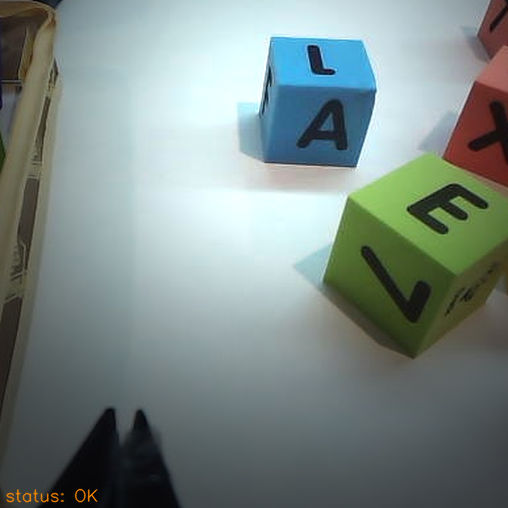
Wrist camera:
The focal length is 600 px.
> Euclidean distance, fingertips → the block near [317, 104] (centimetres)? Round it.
Approximately 23 centimetres.
